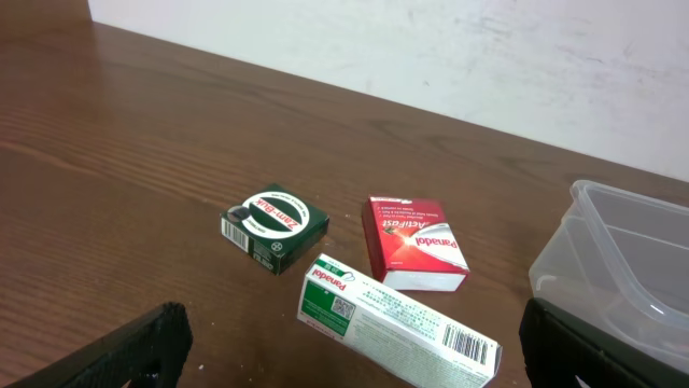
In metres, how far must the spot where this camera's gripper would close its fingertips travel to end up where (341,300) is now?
0.12

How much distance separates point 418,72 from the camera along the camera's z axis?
55.1cm

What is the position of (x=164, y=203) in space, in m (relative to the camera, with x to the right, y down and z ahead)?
(-0.164, 0.007, 0.311)

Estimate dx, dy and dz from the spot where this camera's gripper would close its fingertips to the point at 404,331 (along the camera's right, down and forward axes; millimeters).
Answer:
(34, 46, 108)

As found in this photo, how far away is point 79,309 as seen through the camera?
8.80 inches

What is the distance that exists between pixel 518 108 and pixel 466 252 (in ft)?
1.09

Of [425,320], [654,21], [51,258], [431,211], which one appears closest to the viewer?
[425,320]

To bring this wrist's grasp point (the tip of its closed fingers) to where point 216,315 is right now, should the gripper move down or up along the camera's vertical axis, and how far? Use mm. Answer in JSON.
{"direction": "down", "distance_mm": 49}

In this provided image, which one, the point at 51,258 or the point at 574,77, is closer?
the point at 51,258

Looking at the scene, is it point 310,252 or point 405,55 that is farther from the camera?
point 405,55

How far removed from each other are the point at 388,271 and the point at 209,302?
0.13m

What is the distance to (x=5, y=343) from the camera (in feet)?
0.66

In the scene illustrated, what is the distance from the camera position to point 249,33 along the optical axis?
1.865 feet

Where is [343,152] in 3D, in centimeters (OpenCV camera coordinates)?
(-0.5, -5.3, 43.4)

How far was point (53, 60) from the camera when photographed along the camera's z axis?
1.568 feet

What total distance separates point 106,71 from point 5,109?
13.6 cm

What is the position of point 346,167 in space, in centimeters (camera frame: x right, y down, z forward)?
(-0.2, -3.2, 41.0)

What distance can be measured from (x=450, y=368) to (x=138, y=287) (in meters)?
0.21

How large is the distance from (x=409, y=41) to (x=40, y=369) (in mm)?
538

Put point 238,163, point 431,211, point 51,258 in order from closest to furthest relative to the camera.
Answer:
point 51,258 → point 431,211 → point 238,163

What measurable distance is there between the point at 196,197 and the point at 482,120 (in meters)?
0.46

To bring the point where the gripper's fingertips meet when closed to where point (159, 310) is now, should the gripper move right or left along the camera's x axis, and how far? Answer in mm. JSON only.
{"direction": "left", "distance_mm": 45}

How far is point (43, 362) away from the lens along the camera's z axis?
0.20m

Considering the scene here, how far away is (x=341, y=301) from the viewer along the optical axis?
213 millimetres

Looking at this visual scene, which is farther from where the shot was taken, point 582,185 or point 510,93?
point 510,93

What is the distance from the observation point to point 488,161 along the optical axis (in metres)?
0.49

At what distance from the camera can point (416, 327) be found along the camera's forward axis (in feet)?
0.67
